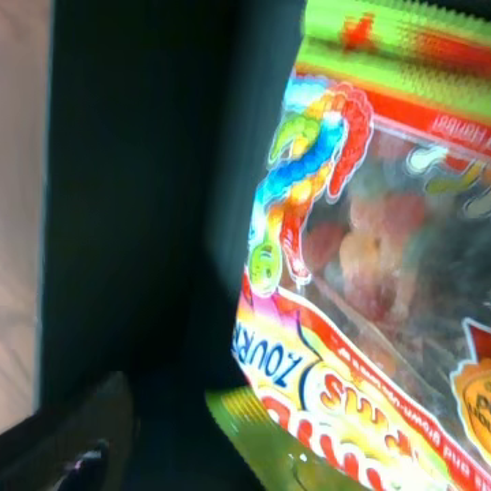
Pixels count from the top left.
Gripper needs to face the packet at (x=453, y=222). What's the shift across and up/down?

Right: 1.4 inches, up: 1.2 inches

How far must you still advance to be level with the packet at (x=453, y=222)?

About 1.2 inches

